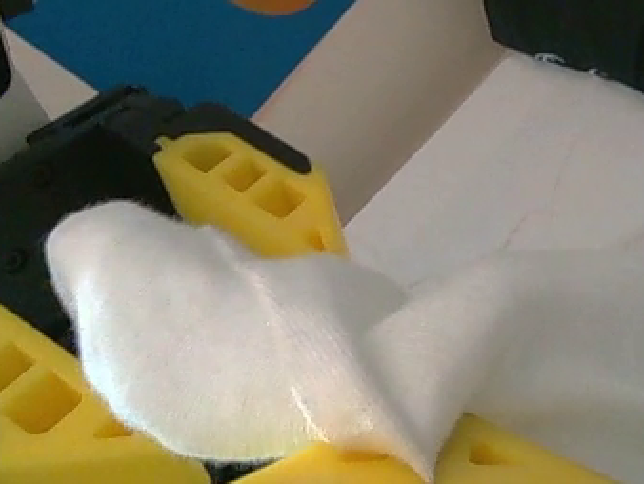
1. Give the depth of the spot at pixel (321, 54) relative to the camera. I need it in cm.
I'd estimate 75.0cm.
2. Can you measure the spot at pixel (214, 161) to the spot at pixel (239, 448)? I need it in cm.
Best guess: 11.6cm.
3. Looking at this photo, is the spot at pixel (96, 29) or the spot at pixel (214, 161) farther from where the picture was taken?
The spot at pixel (96, 29) lies farther out.
